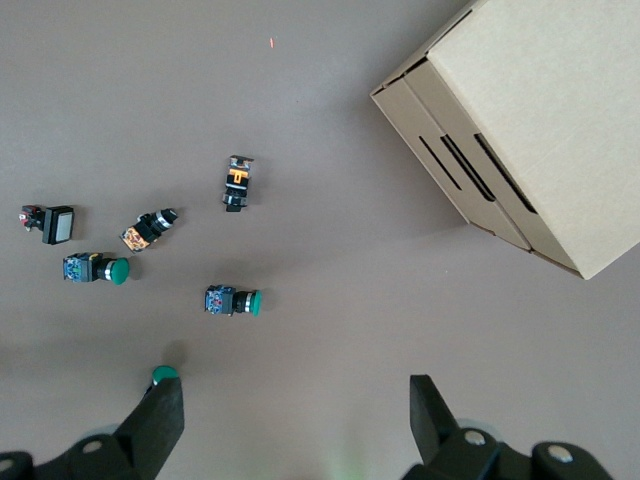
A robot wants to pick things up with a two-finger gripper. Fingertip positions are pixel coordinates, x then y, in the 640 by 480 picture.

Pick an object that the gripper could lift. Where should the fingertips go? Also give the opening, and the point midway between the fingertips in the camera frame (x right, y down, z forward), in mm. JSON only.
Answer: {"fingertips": [[221, 181], [256, 188]], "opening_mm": 49, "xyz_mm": [-116, -79, 541]}

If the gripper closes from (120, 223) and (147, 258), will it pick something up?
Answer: Yes

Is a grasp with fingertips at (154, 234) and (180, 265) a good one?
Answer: No

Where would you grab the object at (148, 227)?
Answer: [[139, 209], [166, 242]]

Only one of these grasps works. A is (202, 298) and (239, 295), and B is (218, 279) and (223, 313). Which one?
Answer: B

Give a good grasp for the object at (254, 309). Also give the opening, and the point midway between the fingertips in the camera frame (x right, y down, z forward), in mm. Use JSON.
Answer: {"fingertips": [[206, 283], [265, 300]], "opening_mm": 90, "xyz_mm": [-129, 76, 581]}

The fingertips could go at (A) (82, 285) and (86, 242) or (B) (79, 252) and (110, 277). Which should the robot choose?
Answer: A

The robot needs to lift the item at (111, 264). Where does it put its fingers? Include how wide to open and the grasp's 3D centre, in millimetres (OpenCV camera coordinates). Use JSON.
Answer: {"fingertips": [[100, 246], [100, 283]], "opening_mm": 57, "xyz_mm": [-323, 35, 559]}

